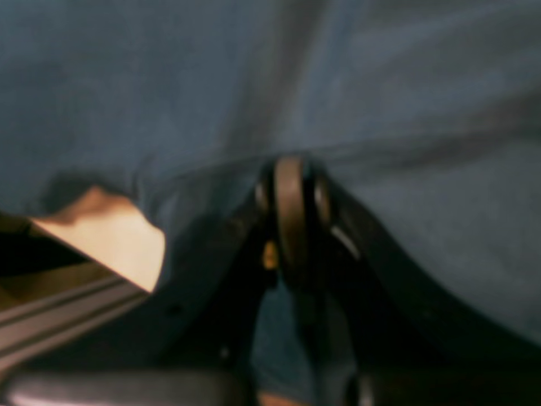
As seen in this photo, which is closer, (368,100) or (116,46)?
(368,100)

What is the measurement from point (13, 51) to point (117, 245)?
121 millimetres

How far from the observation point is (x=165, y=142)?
150 millimetres

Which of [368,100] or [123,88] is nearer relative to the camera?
[368,100]

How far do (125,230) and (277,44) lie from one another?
0.116m

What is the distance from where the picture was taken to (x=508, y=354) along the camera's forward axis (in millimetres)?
43

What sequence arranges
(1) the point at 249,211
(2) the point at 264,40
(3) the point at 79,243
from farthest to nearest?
(3) the point at 79,243 > (2) the point at 264,40 > (1) the point at 249,211

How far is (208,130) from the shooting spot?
141 millimetres

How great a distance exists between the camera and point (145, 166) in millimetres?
153

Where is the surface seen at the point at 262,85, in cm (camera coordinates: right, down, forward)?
(-0.3, -4.8, 12.8)

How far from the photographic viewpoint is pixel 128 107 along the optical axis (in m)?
0.159

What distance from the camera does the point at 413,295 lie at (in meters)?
0.057

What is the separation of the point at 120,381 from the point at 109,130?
0.149 m

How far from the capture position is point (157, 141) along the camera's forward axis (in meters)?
0.151

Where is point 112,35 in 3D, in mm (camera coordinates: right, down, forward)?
(-76, -82, 160)

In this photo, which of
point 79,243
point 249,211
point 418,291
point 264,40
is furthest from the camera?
point 79,243

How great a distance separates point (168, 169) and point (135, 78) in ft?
0.161

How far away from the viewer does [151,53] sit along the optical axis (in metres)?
0.153

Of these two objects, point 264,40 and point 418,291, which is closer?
point 418,291

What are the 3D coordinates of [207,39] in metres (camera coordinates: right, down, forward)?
(-0.027, -0.072, 0.140)

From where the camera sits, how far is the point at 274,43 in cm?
12.6

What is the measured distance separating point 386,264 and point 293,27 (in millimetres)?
101
